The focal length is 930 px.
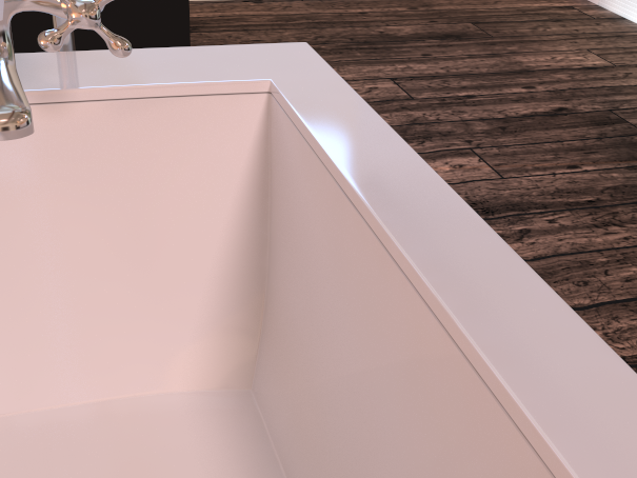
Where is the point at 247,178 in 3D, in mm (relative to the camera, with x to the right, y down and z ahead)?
(-84, -73, 1125)

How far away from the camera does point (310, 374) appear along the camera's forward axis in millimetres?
1018

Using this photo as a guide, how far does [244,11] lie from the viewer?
3867mm

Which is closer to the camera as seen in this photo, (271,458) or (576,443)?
(576,443)

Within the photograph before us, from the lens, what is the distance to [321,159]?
3.02ft

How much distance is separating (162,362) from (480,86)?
223 centimetres

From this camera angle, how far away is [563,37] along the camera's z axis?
148 inches

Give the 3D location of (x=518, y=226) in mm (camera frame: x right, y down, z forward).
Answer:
(485, -29, 2237)

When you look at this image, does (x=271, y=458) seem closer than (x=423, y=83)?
Yes

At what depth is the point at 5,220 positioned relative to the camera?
1.06 metres

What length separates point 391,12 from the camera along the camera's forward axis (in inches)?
156

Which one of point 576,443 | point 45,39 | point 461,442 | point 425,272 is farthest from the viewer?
point 45,39

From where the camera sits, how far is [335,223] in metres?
0.90

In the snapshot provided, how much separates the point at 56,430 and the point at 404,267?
56cm

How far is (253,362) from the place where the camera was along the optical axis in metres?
1.18

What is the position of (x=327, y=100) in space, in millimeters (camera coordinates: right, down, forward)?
(11, -154, 1037)

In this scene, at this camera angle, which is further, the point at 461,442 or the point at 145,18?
the point at 145,18

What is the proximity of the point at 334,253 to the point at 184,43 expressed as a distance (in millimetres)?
2125

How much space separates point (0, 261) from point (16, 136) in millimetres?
373

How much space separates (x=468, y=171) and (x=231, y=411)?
1521 millimetres

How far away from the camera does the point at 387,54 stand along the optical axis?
135 inches

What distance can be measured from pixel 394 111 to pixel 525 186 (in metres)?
0.61

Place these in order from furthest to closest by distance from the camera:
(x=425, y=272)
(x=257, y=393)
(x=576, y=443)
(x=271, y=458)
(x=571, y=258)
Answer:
(x=571, y=258) → (x=257, y=393) → (x=271, y=458) → (x=425, y=272) → (x=576, y=443)
